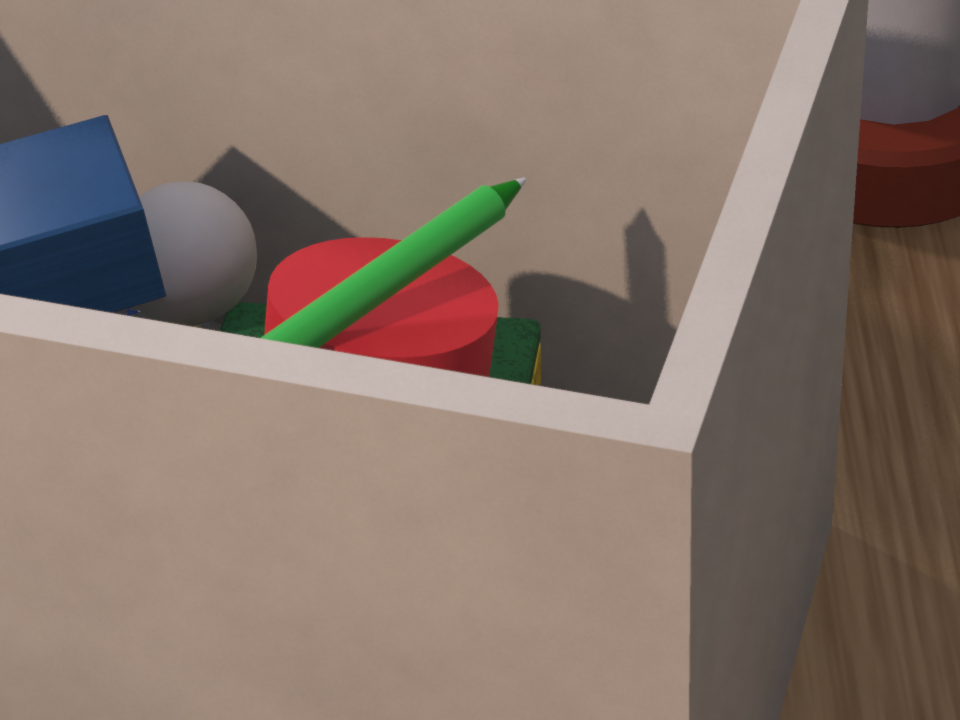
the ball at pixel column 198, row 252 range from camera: 64.8 cm
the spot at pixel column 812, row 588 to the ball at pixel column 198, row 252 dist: 21.7 cm
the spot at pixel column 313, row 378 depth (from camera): 46.3 cm
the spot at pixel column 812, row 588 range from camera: 70.1 cm
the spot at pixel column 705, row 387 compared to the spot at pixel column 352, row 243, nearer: The spot at pixel column 705, row 387
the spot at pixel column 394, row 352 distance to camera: 57.1 cm
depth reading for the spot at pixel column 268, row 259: 71.0 cm
